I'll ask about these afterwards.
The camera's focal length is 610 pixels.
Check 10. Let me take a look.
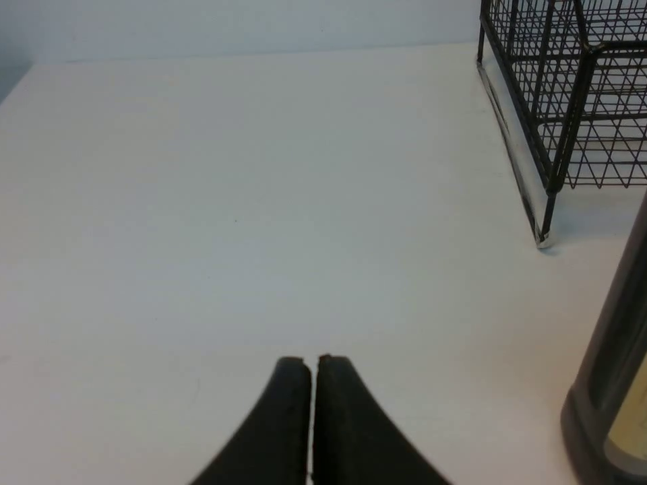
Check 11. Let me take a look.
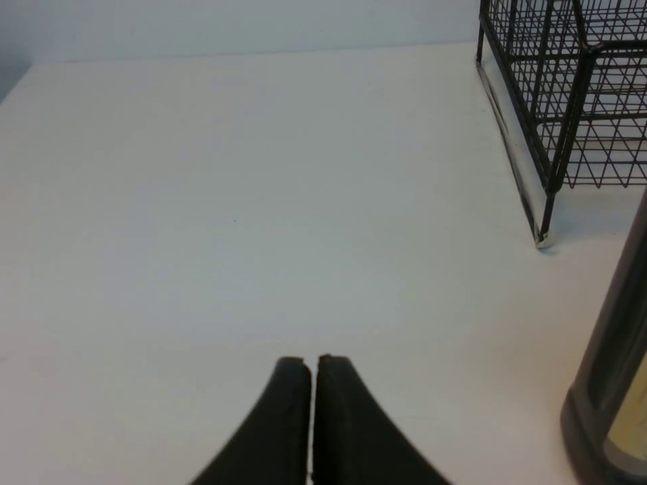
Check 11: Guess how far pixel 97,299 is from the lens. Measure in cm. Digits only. 33.5
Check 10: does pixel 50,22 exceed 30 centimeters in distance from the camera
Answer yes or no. Yes.
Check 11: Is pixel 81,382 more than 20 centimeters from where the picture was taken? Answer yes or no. Yes.
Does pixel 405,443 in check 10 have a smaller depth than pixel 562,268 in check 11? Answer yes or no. Yes.
